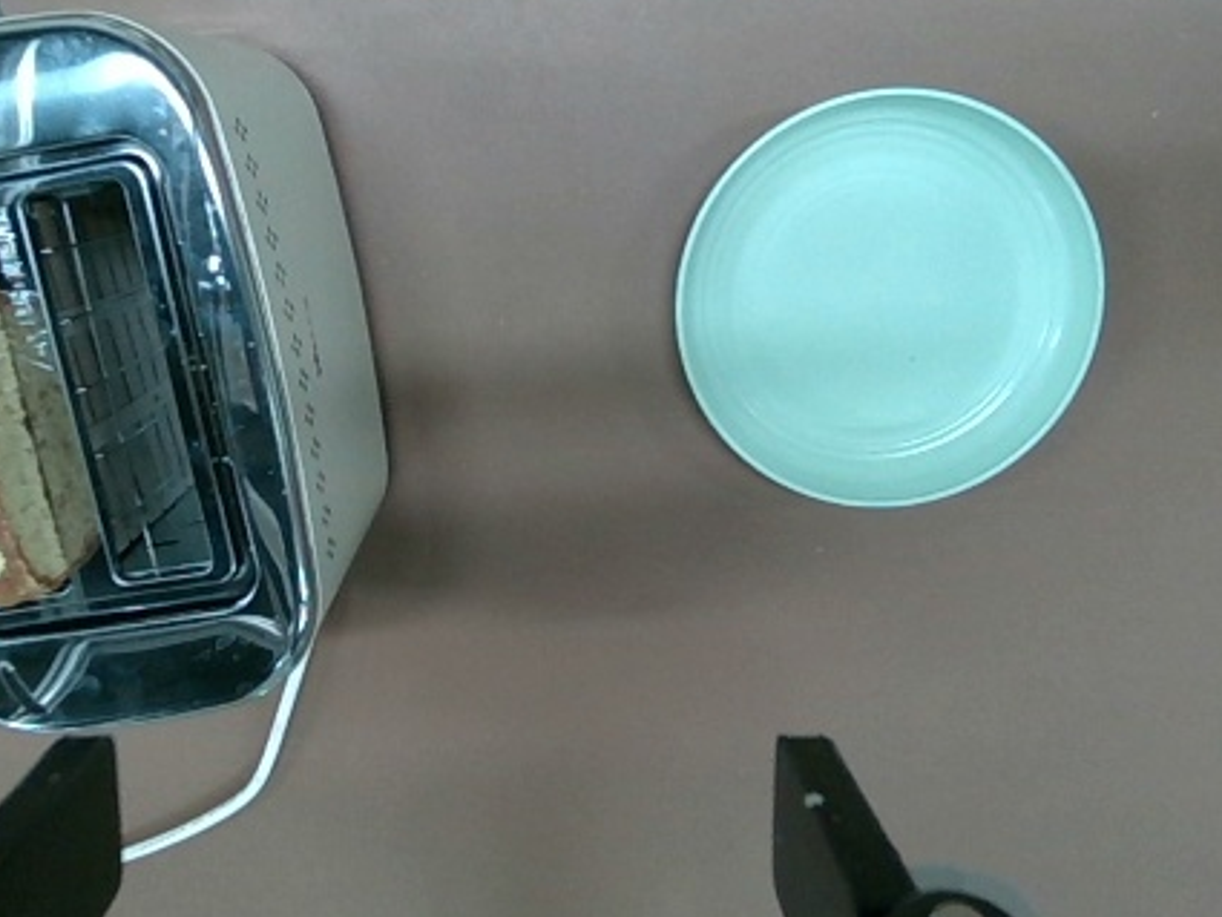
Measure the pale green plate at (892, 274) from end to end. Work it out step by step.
True size ≈ 19.8 cm
Edges: (677, 297), (1102, 297)
Size in pixels = 1102 - 677 = 425 px
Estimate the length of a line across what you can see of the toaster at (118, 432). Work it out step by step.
True size ≈ 24.4 cm
Edges: (20, 17), (185, 711)
Size in pixels = sqrt((185 - 20)^2 + (711 - 17)^2) = 713 px
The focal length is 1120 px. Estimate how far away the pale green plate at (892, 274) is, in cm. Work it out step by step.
Distance from the camera = focal length * true size / size in pixels = 1120 * 19.8 / 425 = 52.2 cm
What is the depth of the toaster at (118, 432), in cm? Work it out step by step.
Distance from the camera = focal length * true size / size in pixels = 1120 * 24.4 / 713 = 38.3 cm
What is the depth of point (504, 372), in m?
0.554
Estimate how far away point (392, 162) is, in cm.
53.5
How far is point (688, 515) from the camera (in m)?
0.566
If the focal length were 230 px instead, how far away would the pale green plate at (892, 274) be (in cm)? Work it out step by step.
Distance from the camera = focal length * true size / size in pixels = 230 * 19.8 / 425 = 10.7 cm
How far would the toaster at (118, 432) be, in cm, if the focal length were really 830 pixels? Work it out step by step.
Distance from the camera = focal length * true size / size in pixels = 830 * 24.4 / 713 = 28.4 cm
